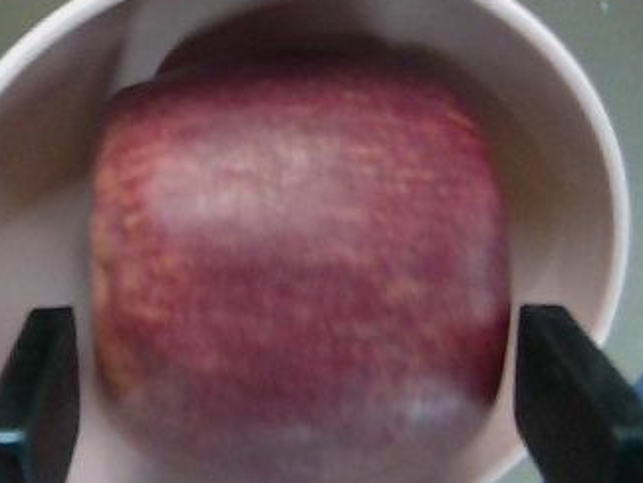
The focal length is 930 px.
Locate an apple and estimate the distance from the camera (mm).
x=302, y=279, 139 millimeters

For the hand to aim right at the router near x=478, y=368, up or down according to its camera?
No router in view, so I can't say.

